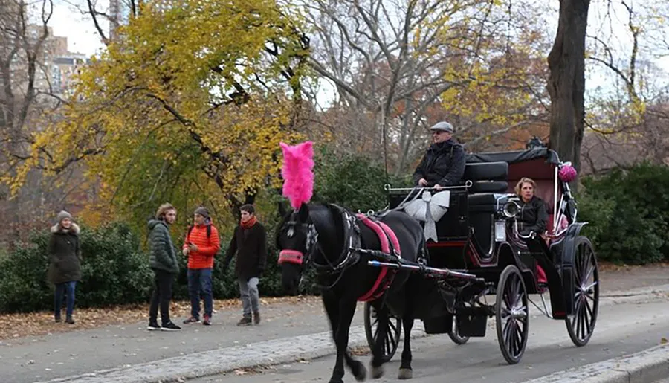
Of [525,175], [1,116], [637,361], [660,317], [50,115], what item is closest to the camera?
[637,361]

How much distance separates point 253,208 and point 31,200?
33.0 m

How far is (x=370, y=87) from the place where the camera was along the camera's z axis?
3900 centimetres

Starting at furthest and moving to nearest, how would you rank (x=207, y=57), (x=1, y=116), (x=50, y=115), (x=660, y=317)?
(x=1, y=116), (x=50, y=115), (x=207, y=57), (x=660, y=317)

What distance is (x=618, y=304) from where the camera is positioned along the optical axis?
1905 cm

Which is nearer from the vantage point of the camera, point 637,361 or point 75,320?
point 637,361

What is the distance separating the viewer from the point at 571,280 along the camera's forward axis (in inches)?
475

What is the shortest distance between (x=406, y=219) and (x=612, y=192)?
2073 cm

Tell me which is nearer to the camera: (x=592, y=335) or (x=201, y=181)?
(x=592, y=335)

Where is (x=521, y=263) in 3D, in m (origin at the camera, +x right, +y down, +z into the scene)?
(2.23, 0.86, 11.66)

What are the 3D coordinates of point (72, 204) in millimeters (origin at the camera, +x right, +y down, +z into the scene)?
(-13300, 679, 49594)

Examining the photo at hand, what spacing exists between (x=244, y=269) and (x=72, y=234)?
2.80m

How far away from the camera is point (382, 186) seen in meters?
22.1

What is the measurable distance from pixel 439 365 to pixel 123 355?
3787 mm

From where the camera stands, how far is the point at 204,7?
25.8 metres

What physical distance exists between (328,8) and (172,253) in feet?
68.9

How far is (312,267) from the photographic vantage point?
873 cm

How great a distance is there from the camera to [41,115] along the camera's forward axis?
28969 mm

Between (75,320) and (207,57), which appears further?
(207,57)

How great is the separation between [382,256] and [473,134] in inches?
1409

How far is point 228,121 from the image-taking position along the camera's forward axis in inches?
993

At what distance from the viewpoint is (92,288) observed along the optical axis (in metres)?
17.3

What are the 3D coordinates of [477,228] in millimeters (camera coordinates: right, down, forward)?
(1618, 420, 11047)
